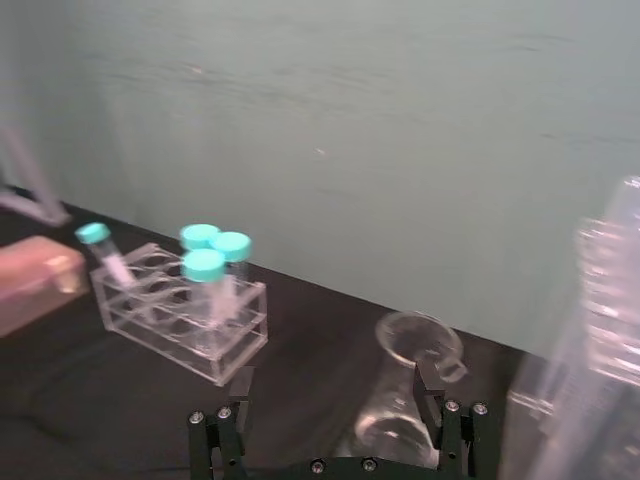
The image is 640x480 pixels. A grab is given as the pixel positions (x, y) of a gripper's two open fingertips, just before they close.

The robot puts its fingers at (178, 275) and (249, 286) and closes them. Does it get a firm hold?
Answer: Yes

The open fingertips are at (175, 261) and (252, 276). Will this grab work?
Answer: Yes

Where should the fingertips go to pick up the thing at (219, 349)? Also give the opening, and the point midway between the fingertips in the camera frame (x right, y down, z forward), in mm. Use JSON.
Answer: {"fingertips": [[176, 281], [263, 271]], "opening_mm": 78, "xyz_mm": [-89, 32, 360]}

